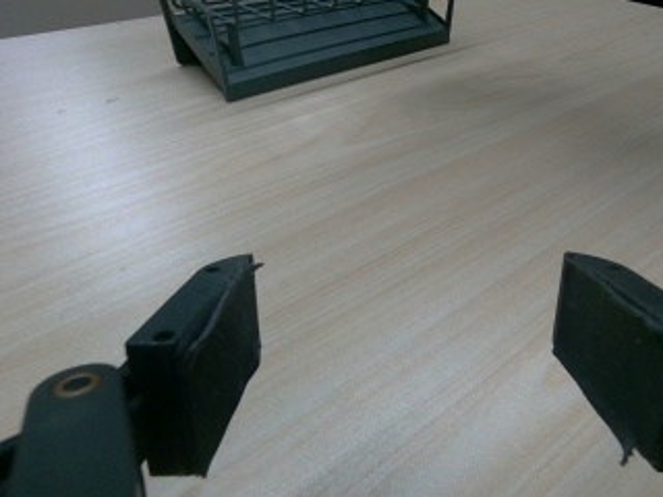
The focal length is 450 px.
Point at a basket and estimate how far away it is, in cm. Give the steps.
Location: (307, 42)
Edges: (175, 50), (419, 50)
Apparent size = 419 - 175 = 244 px
Actual size ≈ 20.9 cm
Distance from the camera = focal length × actual size / apparent size = 450 × 20.9 / 244 = 38.5 cm
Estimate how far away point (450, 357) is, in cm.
16.7
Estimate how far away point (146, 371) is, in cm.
6.5
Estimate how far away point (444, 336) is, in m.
0.174
